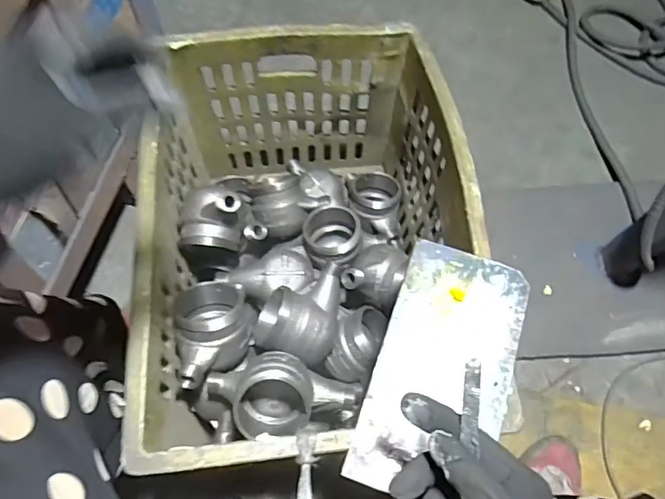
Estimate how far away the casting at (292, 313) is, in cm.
65.1
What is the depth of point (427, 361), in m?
0.478
